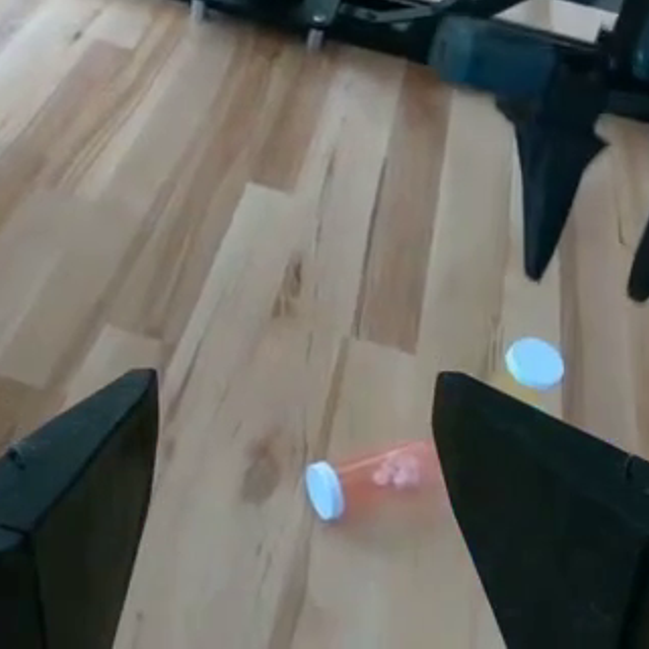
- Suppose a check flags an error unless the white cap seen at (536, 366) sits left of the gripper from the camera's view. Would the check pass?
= no
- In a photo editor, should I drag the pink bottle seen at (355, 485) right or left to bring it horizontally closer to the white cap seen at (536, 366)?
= right
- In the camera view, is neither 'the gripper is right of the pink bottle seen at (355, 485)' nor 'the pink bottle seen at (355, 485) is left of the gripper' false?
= no
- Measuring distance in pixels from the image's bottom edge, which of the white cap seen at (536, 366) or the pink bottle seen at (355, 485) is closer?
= the pink bottle
